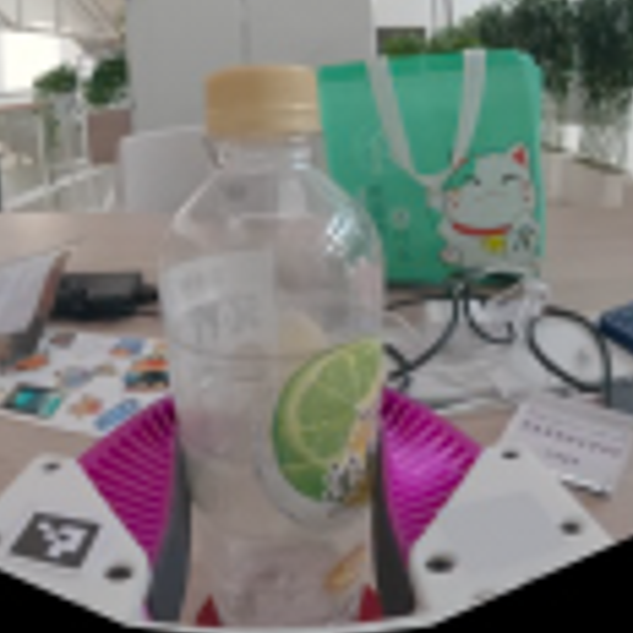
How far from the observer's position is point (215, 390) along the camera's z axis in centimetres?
11.0

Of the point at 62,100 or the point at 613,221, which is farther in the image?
the point at 62,100

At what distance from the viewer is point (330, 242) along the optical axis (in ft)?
0.344

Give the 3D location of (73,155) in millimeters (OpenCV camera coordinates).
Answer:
(-1742, -1090, 2963)

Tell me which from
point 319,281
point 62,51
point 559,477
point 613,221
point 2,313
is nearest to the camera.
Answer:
point 319,281

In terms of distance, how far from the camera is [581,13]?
2.598 metres

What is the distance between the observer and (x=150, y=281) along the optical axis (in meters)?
0.583

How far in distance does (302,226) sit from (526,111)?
1.392 feet

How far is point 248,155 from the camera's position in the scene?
10.6cm

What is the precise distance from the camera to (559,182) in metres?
3.280

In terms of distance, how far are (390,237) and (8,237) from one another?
0.702m

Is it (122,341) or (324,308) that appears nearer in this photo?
(324,308)

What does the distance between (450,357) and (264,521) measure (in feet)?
0.986

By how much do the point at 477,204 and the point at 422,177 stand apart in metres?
0.064

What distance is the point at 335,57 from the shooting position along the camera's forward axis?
247.0cm

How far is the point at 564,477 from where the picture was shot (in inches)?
9.87

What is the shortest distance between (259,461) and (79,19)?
6.701 m

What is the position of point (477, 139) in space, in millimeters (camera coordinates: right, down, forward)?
(167, -172, 441)

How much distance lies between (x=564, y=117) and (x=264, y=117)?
414.8cm

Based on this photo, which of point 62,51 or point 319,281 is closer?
point 319,281

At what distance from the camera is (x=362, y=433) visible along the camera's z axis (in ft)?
0.393

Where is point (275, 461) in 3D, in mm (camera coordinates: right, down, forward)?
(-9, 36, 113)

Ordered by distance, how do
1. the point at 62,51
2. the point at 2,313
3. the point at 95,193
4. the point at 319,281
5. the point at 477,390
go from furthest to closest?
1. the point at 62,51
2. the point at 95,193
3. the point at 2,313
4. the point at 477,390
5. the point at 319,281
